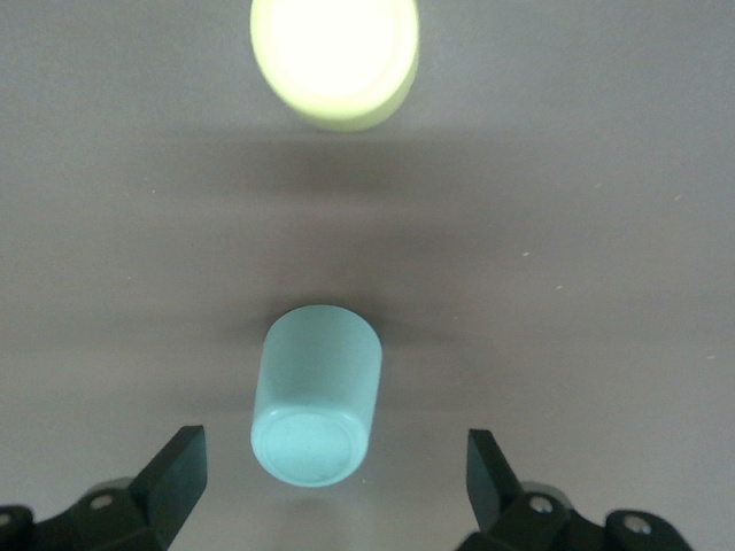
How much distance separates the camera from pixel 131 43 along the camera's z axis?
0.22 meters

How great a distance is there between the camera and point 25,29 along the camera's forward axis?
21.6 cm

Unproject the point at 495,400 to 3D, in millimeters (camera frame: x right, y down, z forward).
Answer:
(86, 84, 305)

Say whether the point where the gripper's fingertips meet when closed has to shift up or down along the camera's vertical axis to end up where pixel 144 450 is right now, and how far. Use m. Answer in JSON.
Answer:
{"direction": "down", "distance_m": 0.064}

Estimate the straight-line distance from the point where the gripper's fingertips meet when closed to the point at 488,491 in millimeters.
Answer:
61

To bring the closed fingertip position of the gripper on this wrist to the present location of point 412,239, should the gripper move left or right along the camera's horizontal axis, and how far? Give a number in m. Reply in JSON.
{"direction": "right", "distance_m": 0.036}

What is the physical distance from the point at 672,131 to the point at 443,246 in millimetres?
139

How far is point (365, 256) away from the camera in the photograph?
0.866 ft

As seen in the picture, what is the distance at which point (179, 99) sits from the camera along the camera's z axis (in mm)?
229

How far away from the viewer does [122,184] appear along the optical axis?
0.24 m

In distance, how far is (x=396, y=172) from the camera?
0.807 feet

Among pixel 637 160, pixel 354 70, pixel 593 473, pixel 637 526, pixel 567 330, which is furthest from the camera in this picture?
pixel 593 473

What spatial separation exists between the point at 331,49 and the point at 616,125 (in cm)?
17.3

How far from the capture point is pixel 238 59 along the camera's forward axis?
22.3 centimetres

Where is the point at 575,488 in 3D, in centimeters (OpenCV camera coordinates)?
(15.7, 16.2, 33.7)

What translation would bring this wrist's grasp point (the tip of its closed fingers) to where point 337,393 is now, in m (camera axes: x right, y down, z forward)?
(-0.005, -0.005, 0.048)

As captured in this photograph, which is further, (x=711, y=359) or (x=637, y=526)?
(x=711, y=359)

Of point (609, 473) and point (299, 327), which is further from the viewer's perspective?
point (609, 473)

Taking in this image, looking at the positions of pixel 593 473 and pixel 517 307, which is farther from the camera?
pixel 593 473

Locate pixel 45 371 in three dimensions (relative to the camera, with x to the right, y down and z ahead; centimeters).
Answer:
(-21.2, 6.2, 28.8)

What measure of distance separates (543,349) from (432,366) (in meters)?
0.07

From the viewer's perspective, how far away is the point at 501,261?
0.875 ft

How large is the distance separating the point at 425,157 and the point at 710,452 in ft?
1.01

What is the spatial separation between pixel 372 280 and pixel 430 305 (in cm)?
4.0

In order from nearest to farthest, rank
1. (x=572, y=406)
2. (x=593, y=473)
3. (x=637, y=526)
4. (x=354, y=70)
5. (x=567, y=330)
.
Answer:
(x=637, y=526) < (x=354, y=70) < (x=567, y=330) < (x=572, y=406) < (x=593, y=473)

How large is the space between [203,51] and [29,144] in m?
0.11

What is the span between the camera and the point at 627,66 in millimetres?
228
